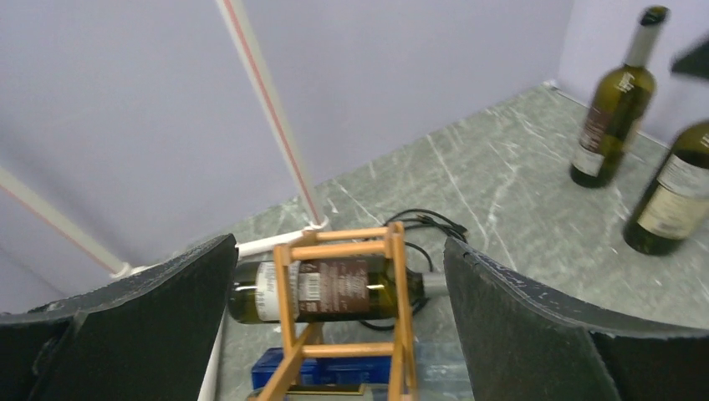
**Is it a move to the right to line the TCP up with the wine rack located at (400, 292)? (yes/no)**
yes

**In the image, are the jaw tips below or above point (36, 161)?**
below

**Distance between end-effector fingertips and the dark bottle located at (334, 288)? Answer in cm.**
25.7cm

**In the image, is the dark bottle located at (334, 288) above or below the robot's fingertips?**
below

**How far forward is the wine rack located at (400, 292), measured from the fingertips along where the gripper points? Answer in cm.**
7.2cm

